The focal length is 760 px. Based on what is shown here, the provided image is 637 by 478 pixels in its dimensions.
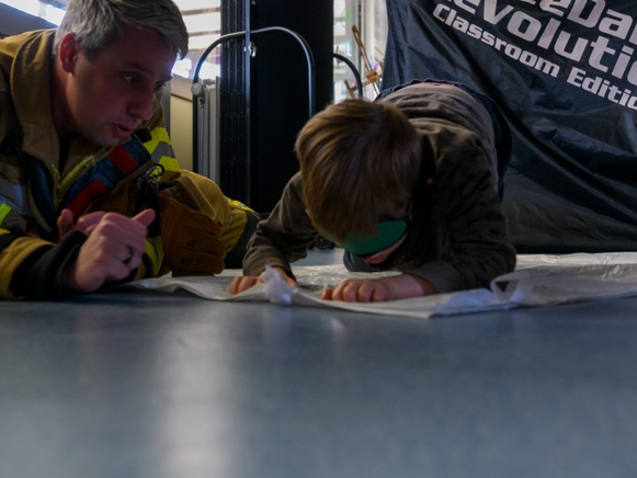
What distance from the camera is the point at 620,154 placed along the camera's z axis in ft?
10.3

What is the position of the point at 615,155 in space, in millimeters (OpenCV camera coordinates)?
(1237, -349, 3133)

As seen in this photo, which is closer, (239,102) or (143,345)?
(143,345)

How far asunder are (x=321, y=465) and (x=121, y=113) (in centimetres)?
113

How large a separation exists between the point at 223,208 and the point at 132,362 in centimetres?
130

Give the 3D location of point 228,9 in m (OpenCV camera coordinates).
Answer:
(-0.37, -0.95, 3.14)

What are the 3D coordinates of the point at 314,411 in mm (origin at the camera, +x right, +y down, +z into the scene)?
(-3, 108, 482)

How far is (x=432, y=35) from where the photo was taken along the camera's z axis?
11.2 ft

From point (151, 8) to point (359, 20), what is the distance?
613cm

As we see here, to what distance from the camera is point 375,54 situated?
26.4 feet

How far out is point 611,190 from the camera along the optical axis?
10.4 ft

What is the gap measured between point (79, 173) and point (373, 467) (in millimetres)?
1226

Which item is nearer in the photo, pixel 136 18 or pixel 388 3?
pixel 136 18

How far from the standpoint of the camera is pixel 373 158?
1.18 metres

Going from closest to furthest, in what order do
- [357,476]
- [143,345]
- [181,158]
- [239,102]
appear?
[357,476], [143,345], [239,102], [181,158]

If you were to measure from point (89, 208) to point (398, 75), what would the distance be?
227cm

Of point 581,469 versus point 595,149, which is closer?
point 581,469

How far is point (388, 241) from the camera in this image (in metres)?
1.31

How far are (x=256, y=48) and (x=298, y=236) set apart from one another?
1826mm

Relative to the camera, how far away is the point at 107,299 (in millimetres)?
1149

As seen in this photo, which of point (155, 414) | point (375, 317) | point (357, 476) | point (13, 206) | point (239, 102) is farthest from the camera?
point (239, 102)

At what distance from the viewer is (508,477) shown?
35cm

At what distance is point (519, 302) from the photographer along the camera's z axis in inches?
40.9
